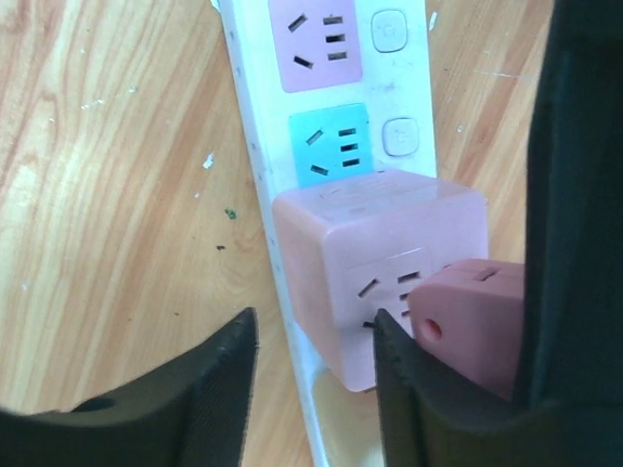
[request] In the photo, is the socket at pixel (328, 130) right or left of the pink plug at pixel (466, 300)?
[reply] left
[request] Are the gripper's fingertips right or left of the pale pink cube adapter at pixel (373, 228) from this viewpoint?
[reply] left
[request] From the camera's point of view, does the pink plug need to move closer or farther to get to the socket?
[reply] farther
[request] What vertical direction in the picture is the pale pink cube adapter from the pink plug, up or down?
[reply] up
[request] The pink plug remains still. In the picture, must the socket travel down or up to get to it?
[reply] down
